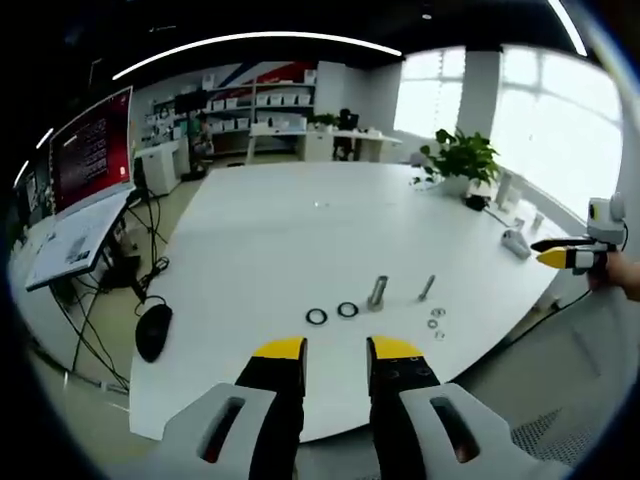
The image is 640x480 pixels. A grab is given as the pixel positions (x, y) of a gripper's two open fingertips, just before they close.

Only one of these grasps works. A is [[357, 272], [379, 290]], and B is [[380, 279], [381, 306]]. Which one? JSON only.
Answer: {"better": "B", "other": "finger_hits_object"}

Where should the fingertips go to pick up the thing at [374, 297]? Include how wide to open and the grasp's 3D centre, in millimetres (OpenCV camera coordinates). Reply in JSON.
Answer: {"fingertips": [[367, 290], [390, 292]], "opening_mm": 40, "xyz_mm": [74, 77, 337]}

